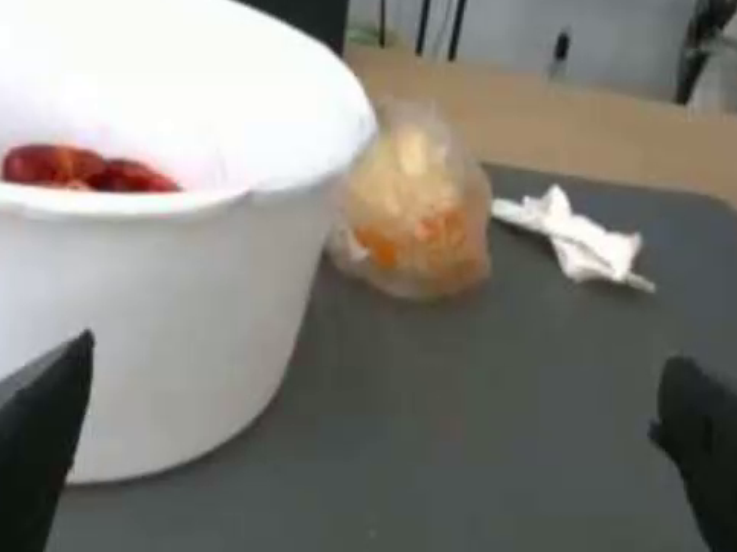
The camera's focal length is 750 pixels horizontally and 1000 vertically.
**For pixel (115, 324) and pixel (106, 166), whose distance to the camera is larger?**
pixel (106, 166)

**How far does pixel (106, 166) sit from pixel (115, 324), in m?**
0.164

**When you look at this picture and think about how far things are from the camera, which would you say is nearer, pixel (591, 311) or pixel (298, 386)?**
pixel (298, 386)

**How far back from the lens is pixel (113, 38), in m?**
0.375

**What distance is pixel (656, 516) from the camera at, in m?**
0.309

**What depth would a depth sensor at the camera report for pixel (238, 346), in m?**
0.258

